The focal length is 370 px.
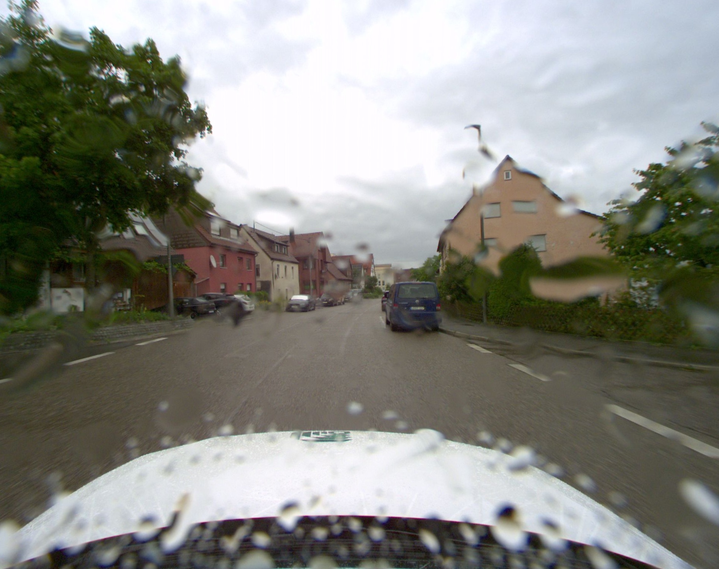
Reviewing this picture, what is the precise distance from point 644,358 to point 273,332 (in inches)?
438

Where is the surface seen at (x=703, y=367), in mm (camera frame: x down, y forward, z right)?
(1594, 7980, 6529)

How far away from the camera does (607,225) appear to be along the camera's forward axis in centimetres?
1779

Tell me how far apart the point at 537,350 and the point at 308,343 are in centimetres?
625

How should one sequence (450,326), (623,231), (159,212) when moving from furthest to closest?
(623,231), (450,326), (159,212)

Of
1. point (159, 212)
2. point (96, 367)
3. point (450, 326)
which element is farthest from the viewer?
point (450, 326)

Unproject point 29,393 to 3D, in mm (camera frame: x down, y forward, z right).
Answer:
(1713, 5254, -5281)

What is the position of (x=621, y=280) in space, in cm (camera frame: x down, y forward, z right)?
(-10, 1277, 810)

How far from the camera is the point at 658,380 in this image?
6.87m

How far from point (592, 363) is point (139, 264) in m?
20.8

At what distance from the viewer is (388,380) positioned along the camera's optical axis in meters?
6.48

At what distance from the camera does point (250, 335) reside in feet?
42.5

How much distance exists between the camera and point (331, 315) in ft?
83.0

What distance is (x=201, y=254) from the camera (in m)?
27.9

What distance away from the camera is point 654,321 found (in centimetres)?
1014

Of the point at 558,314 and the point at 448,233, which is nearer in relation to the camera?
the point at 558,314

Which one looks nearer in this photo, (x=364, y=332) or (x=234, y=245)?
(x=364, y=332)

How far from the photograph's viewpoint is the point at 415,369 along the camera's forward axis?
7.64 metres

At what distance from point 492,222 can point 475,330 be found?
1691 centimetres

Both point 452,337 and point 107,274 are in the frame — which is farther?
point 107,274

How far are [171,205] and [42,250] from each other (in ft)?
21.5

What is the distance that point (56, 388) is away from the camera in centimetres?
559

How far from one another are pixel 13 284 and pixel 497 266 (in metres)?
19.5
